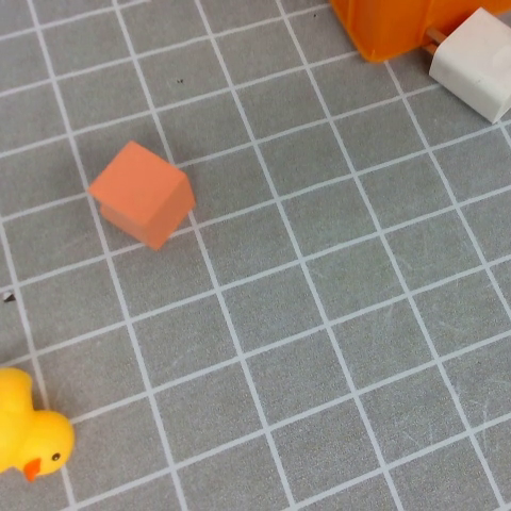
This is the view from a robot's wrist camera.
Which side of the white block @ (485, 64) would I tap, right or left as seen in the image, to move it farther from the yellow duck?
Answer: left
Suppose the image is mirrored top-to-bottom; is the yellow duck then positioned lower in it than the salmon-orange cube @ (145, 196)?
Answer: no
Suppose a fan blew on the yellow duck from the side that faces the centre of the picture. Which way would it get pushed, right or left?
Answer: left
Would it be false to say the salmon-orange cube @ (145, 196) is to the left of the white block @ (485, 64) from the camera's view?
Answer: no
